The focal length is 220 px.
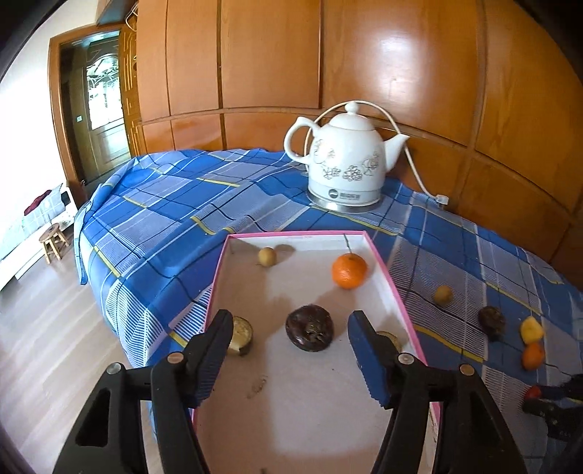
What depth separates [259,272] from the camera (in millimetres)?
275

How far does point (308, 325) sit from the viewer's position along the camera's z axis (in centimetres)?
19.1

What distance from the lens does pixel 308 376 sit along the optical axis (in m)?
0.177

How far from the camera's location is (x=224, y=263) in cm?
26.0

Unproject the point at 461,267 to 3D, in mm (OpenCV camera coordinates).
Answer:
(279, 21, 286)

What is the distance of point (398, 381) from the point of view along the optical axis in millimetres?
66

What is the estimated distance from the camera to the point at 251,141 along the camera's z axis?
0.677 meters

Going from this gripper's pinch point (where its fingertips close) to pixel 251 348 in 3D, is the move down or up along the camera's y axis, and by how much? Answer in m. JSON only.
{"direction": "down", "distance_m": 0.054}

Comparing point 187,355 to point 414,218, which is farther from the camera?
point 414,218

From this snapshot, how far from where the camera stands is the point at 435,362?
0.578 ft

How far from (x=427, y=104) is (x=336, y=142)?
27.2 centimetres

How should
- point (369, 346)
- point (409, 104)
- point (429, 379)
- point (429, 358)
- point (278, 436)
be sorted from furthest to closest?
point (409, 104) → point (429, 358) → point (278, 436) → point (369, 346) → point (429, 379)

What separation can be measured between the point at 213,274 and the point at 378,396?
239 mm

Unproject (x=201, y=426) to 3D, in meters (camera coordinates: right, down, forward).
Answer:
(-0.069, 0.135, 0.127)

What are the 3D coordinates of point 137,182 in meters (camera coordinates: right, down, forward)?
(-0.481, -0.225, 0.561)

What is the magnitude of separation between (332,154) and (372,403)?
1.156 feet

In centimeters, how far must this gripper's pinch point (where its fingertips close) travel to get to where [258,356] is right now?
9.0

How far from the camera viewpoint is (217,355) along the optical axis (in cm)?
8.7

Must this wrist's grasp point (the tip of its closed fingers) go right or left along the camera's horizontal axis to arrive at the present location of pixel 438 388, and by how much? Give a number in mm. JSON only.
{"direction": "right", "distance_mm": 56}

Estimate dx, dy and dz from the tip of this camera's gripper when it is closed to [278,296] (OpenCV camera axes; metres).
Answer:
(-0.013, 0.013, 0.116)

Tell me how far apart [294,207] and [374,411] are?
341mm

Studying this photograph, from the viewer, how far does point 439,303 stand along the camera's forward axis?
0.227m

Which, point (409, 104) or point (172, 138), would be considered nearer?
point (409, 104)

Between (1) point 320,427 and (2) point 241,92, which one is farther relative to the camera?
(2) point 241,92

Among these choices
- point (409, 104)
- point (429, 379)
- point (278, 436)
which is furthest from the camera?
point (409, 104)

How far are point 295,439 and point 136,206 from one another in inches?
21.47

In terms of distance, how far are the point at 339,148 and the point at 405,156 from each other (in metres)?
0.233
